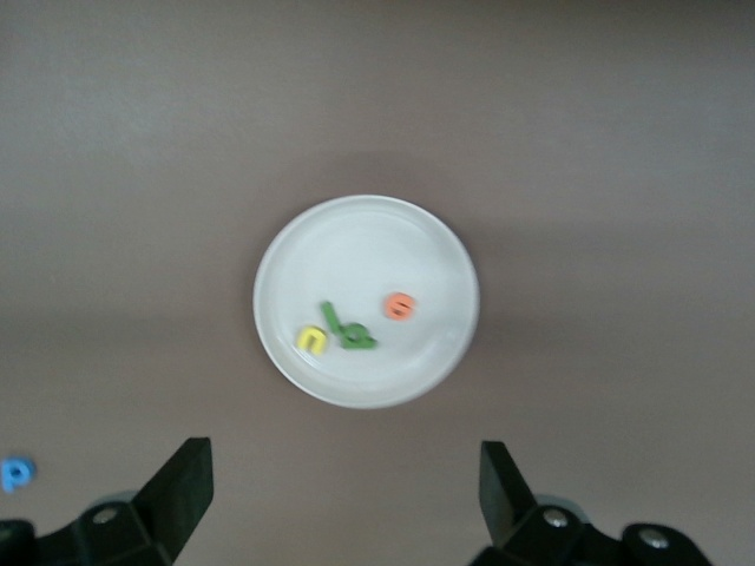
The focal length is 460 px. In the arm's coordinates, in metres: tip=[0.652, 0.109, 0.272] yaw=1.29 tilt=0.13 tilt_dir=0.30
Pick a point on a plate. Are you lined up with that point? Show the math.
Plate: at (368, 291)
Going straight down, the gripper lands at: (345, 286)
Gap right in the picture ≈ 0.021 m
Gap up in the picture ≈ -0.005 m
Picture right, in the arm's axes = (cos(yaw), sin(yaw)) = (cos(1.29), sin(1.29)) = (0.277, 0.961)
Picture up, in the arm's axes = (-sin(yaw), cos(yaw)) = (-0.961, 0.277)
Move = gap right × picture right + gap up × picture up = 0.021 × (0.277, 0.961) + (-0.005) × (-0.961, 0.277) = (0.011, 0.019) m
New position = tip + move = (0.652, 0.109) + (0.011, 0.019) = (0.663, 0.128) m
Distance to move = √(0.011² + 0.019²) = 0.022 m
Lined up (within 0.02 m)? 0.022 ≥ 0.02, so no
